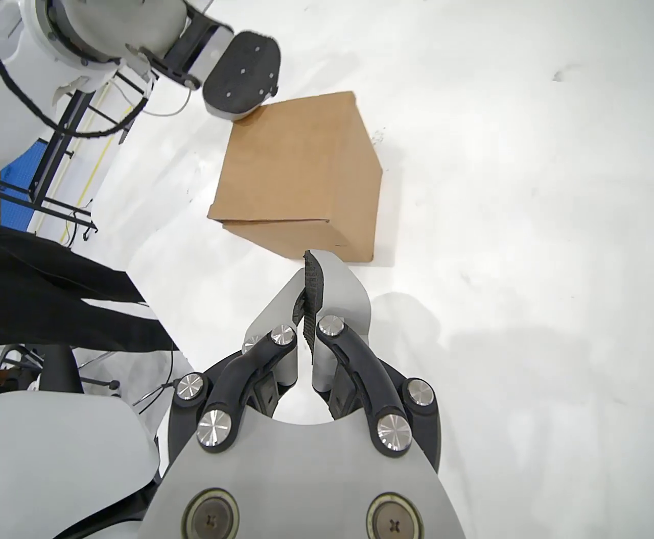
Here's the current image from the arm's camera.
[INFO] farther from lens, the point at 292,191 or the point at 214,140: the point at 214,140
[INFO] measured depth of the white bench near 511,178: 150 millimetres
[INFO] viewer distance to the point at 69,353: 916 millimetres
[INFO] the point at 380,194 depth (from camera): 194 millimetres
[INFO] the point at 278,195/the point at 384,214 farther from lens: the point at 384,214
[INFO] the point at 465,386 camera range: 139 millimetres
[INFO] d(the point at 278,195, the point at 69,353): 1266 millimetres
